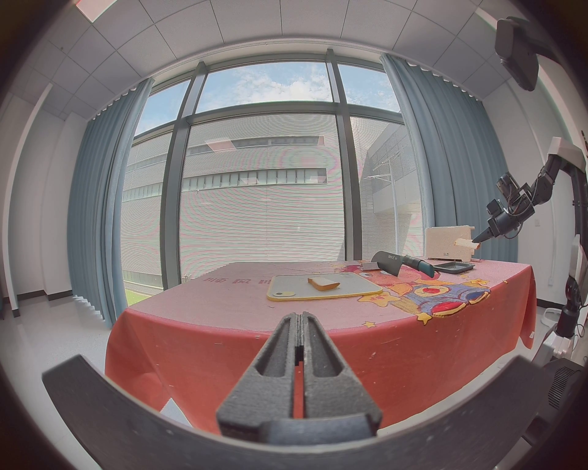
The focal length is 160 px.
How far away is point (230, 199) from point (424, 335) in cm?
130.1

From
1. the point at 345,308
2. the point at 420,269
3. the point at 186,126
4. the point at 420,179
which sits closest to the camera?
the point at 345,308

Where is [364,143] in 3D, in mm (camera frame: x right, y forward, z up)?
(576, 1140, 743)

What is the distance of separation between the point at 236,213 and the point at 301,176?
57.0 centimetres

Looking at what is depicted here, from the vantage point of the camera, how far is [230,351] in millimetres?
175

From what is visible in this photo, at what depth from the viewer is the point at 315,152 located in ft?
3.859

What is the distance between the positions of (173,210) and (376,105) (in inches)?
80.19

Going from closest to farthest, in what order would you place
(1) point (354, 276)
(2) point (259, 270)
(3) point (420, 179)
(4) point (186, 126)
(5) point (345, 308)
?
(5) point (345, 308) → (1) point (354, 276) → (2) point (259, 270) → (3) point (420, 179) → (4) point (186, 126)

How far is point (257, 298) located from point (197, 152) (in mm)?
1472

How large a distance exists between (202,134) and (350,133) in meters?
1.288

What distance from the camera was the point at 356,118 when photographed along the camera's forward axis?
1.143 meters

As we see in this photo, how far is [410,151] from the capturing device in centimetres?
112.2

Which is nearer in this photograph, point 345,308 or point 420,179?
point 345,308

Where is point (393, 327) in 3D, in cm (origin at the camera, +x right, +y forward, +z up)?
(13.9, 18.2, -12.9)

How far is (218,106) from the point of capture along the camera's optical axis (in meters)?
1.198

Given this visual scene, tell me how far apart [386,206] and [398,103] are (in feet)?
3.414

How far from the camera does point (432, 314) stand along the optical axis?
0.186 m

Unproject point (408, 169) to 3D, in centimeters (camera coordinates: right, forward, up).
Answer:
(96.2, 112.3, 55.2)

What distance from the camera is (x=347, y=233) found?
1.140 metres

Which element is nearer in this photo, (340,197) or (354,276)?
(354,276)

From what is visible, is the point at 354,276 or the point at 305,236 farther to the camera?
the point at 305,236

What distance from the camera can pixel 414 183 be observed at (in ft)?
3.670

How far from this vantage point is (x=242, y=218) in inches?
46.81
